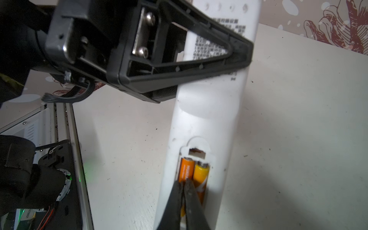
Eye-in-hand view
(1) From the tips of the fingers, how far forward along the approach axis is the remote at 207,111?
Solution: Estimated 17 millimetres.
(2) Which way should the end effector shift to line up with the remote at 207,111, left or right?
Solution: Right, as far as I can tell.
